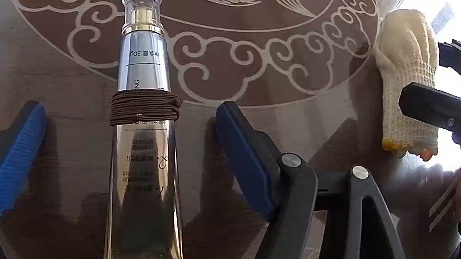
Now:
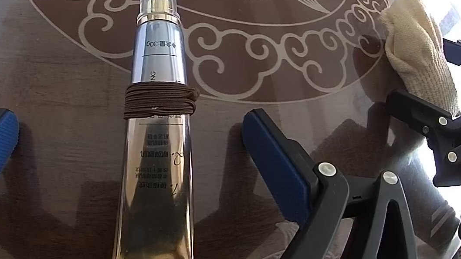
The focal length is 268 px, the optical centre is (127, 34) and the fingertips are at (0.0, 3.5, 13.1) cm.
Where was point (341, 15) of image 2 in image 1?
[327, 17]
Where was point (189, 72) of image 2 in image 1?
[174, 80]
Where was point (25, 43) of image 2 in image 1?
[16, 56]
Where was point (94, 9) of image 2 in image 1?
[82, 22]
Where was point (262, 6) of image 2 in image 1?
[247, 13]
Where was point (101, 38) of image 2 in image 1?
[89, 49]
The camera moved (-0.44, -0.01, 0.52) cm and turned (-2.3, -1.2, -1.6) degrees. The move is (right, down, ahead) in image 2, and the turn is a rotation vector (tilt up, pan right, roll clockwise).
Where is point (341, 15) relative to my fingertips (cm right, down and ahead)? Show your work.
Same point in image 1: (327, 17)
Lens distortion: too large to triangulate
Estimated depth ≈ 15.3 cm
Right of the camera ≈ 16.0 cm
Down from the camera ≈ -1.5 cm
From the fingertips = (right, down, depth) - fingertips = (16.0, -1.5, 15.3) - (0.0, 3.5, 13.1) = (16.0, -5.0, 2.2) cm
Is that point where the fingertips would close? no
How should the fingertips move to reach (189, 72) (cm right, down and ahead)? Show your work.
Same point in image 1: (174, 80)
Lens distortion: small
Corrected for the turn = (174, 80) rotated by (2.3, 1.2, 1.6) degrees = (178, 71)
Parallax in x = 178 - 189 = -11 px
Pixels from centre = 178 - 127 = 51 px
Depth = (focal length × move right - pixels from centre × move ahead) / parallax = (268 × (-0.44) - 51 × 0.52) / (-11) = (-117.92 - 26.52) / (-11) = -144.44 / (-11) = 13.1 cm
Right of the camera = (x - centre x) × depth / focal length = (189 - 127) × 13.1 / 268 = 3.0 cm
Down from the camera = (y - centre y) × depth / focal length = (72 - 34) × 13.1 / 268 = 1.9 cm
From the fingertips = (right, down, depth) - fingertips = (3.0, 1.9, 13.1) - (0.0, 3.5, 13.1) = (3.0, -1.6, 0.0) cm
Is that point where the fingertips would close? maybe
